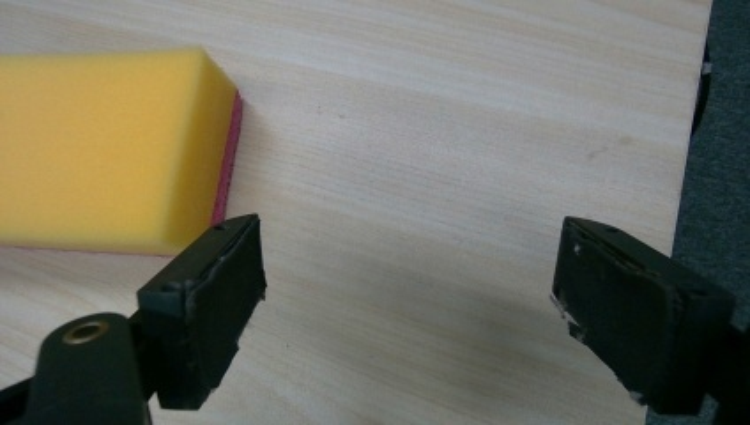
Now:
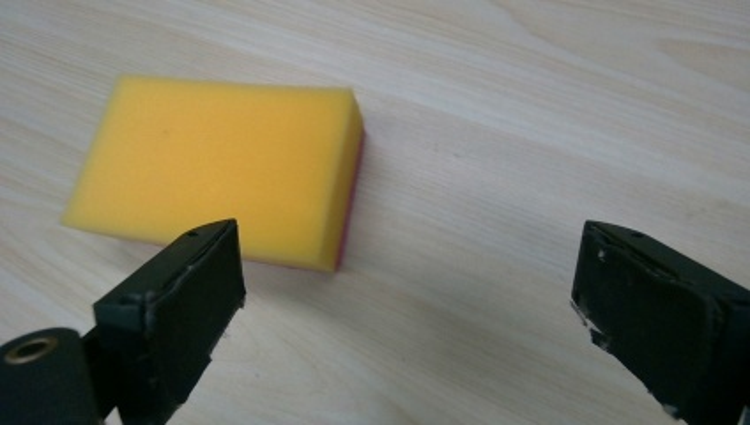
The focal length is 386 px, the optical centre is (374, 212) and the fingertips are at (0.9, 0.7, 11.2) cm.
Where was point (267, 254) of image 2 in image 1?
[112, 239]
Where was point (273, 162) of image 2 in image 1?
[116, 136]
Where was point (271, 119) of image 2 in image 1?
[113, 89]
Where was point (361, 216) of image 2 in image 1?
[240, 193]
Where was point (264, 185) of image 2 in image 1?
[106, 163]
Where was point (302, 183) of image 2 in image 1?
[147, 156]
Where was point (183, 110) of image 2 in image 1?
[18, 89]
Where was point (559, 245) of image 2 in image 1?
[454, 202]
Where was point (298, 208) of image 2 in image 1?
[141, 184]
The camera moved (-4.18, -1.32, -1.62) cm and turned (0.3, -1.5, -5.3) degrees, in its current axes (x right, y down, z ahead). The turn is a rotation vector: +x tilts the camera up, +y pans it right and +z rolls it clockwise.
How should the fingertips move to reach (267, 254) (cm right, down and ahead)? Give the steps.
Match in image 1: (112, 239)
Lens distortion: small
With the camera's turn undone = (112, 239) rotated by (-0.3, 1.5, 5.3) degrees = (125, 217)
Shift in x = 125 - 267 = -142 px
Pixels from centre = 125 - 374 = -249 px
Depth = (focal length × move right - pixels from centre × move ahead) / shift = (386 × (-4.18) - (-249) × (-1.62)) / (-142) = (-1613.48 - 403.38) / (-142) = -2016.86 / (-142) = 14.2 cm
Right of the camera = (x - centre x) × depth / focal length = (267 - 374) × 14.2 / 386 = -3.9 cm
Down from the camera = (y - centre y) × depth / focal length = (254 - 212) × 14.2 / 386 = 1.5 cm
From the fingertips = (right, down, depth) - fingertips = (-3.9, 1.5, 14.2) - (0.9, 0.7, 11.2) = (-4.8, 0.8, 3.0) cm
Between the fingers? no
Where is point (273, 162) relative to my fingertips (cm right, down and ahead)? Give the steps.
Match in image 1: (116, 136)
Lens distortion: small
With the camera's turn undone = (116, 136) rotated by (-0.3, 1.5, 5.3) degrees = (138, 117)
Shift in x = 138 - 273 = -135 px
Pixels from centre = 138 - 374 = -236 px
Depth = (focal length × move right - pixels from centre × move ahead) / shift = (386 × (-4.18) - (-236) × (-1.62)) / (-135) = (-1613.48 - 382.32) / (-135) = -1995.8 / (-135) = 14.8 cm
Right of the camera = (x - centre x) × depth / focal length = (273 - 374) × 14.8 / 386 = -3.9 cm
Down from the camera = (y - centre y) × depth / focal length = (162 - 212) × 14.8 / 386 = -1.9 cm
From the fingertips = (right, down, depth) - fingertips = (-3.9, -1.9, 14.8) - (0.9, 0.7, 11.2) = (-4.8, -2.6, 3.6) cm
Between the fingers? no
